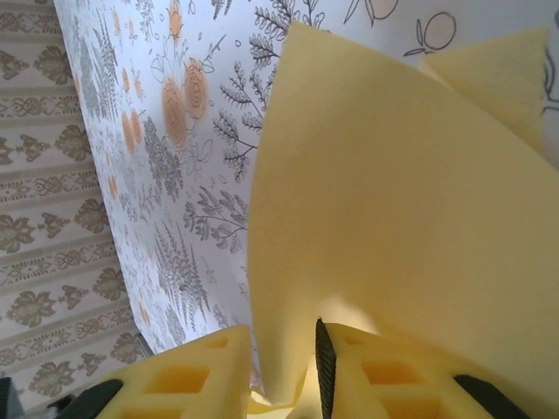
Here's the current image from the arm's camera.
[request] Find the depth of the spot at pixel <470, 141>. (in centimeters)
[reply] 6.6 cm from the camera.
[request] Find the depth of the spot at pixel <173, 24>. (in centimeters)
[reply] 17.8 cm from the camera.
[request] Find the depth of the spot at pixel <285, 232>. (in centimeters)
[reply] 11.7 cm from the camera.
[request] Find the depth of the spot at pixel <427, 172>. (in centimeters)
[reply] 7.3 cm from the camera.
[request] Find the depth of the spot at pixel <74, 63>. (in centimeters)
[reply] 54.3 cm from the camera.
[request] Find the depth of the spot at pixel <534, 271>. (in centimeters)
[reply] 6.1 cm from the camera.
